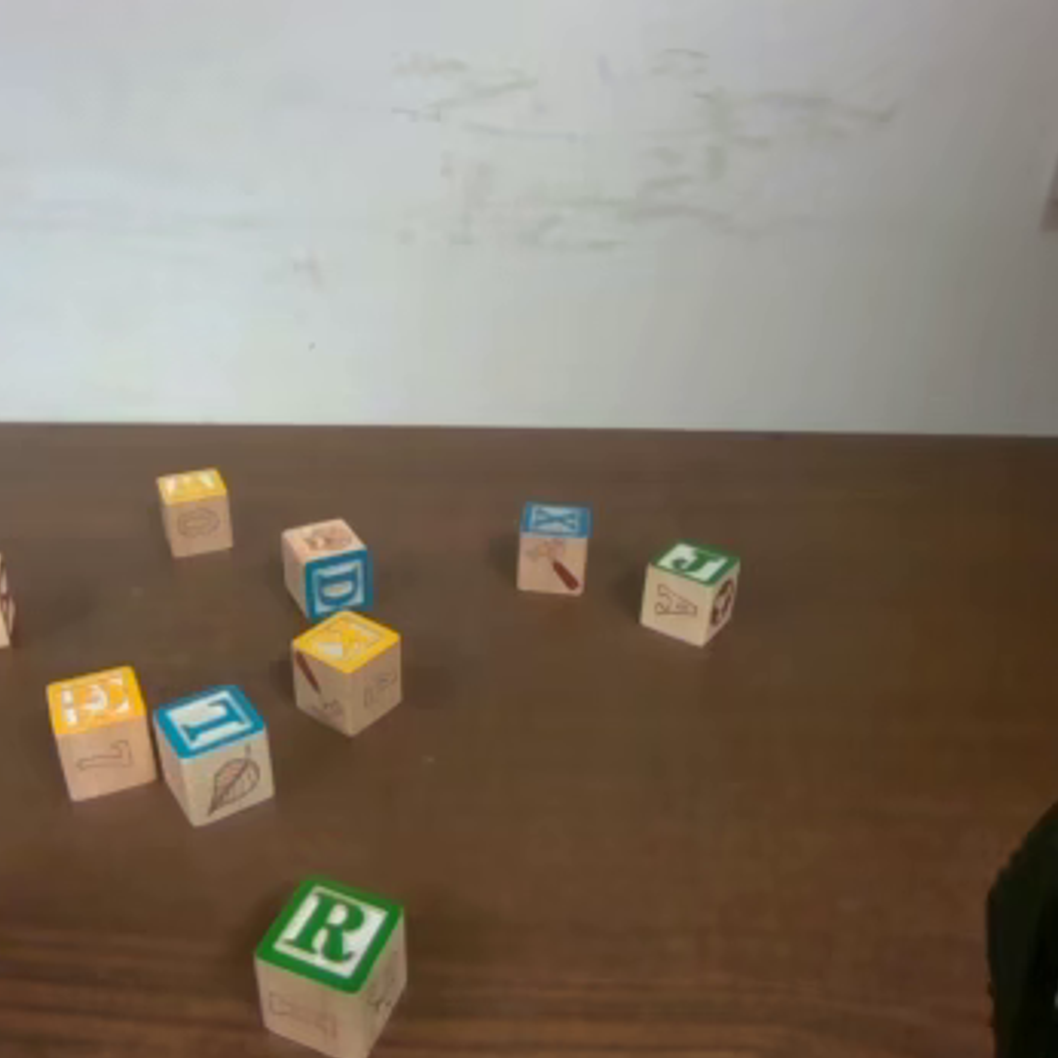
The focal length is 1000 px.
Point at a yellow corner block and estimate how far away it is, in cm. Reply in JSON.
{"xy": [90, 701], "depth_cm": 34.2}
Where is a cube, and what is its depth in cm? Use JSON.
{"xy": [340, 652], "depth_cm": 36.7}
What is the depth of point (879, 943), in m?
0.292
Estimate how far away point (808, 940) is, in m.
0.293
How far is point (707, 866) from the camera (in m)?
0.318
